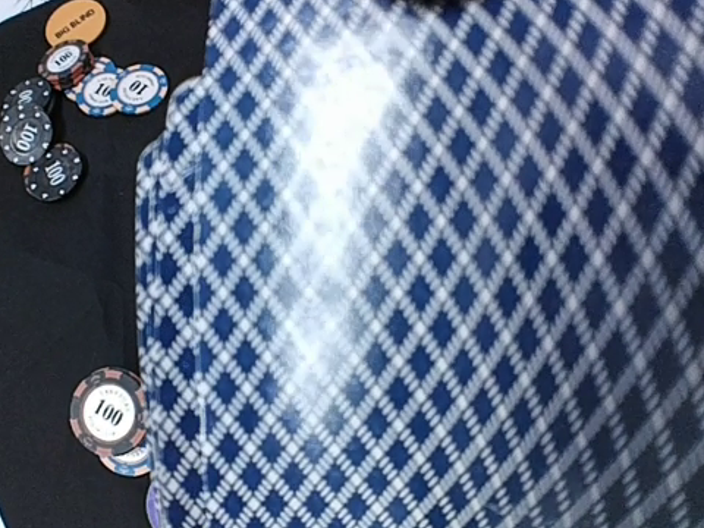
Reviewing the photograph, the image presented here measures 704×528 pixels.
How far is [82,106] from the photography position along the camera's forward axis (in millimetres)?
285

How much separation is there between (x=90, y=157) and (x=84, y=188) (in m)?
0.022

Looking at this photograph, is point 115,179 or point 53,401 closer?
point 53,401

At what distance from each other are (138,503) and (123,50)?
0.293 meters

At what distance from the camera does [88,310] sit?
245 mm

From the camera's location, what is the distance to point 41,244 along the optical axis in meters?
0.254

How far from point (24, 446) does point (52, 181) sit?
156 mm

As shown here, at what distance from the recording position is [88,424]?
195 millimetres

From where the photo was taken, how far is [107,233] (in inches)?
10.29

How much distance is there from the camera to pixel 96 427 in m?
0.195

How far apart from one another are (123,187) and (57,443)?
5.91 inches

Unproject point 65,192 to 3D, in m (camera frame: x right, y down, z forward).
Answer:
(-0.170, -0.043, 0.262)

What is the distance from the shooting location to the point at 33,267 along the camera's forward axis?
0.248 m

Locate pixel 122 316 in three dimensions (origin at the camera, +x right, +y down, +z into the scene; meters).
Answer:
(-0.122, 0.027, 0.246)

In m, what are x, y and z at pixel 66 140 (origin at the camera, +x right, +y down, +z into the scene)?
(-0.183, -0.081, 0.280)

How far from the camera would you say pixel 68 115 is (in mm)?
287

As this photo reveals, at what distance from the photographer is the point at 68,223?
0.854ft

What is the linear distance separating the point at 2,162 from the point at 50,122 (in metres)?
0.044

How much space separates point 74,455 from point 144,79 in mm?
234
